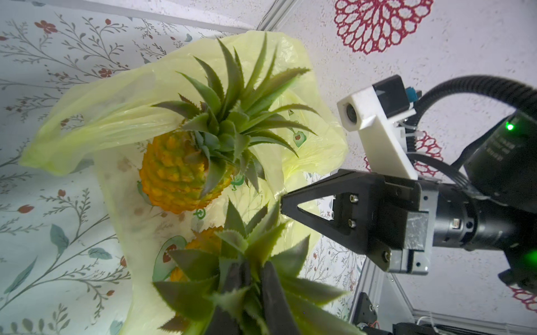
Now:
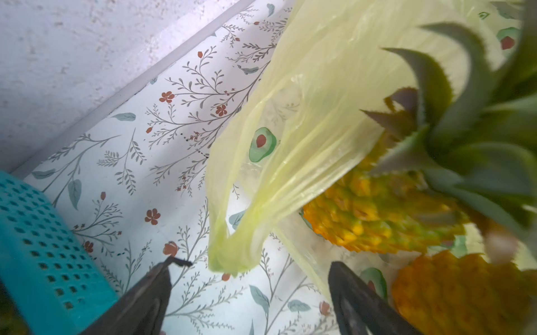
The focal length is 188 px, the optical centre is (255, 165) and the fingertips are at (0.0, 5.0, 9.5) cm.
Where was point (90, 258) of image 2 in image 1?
out of view
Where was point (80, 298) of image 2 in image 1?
out of view
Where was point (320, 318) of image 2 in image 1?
[117, 267]
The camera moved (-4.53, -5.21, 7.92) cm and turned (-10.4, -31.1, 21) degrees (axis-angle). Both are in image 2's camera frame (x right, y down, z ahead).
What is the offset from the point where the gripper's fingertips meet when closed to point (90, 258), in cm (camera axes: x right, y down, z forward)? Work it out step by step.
Same point in image 1: out of view, so can't triangulate
Estimated depth ≈ 18.3 cm
Right of the camera ≈ -16.1 cm
Down from the camera ≈ 8.5 cm
Offset = (right, down, depth) − fingertips = (-16.1, 8.5, 18.3) − (0.0, 5.0, 9.5) = (-16.1, 3.5, 8.8) cm
Between the fingers? no
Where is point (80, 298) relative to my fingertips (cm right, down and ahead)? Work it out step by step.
Same point in image 1: out of view, so can't triangulate
Estimated depth ≈ 13.3 cm
Right of the camera ≈ -12.4 cm
Down from the camera ≈ 8.9 cm
Offset = (right, down, depth) − fingertips = (-12.4, 8.9, 13.3) − (0.0, 5.0, 9.5) = (-12.4, 3.9, 3.8) cm
Between the fingers? no
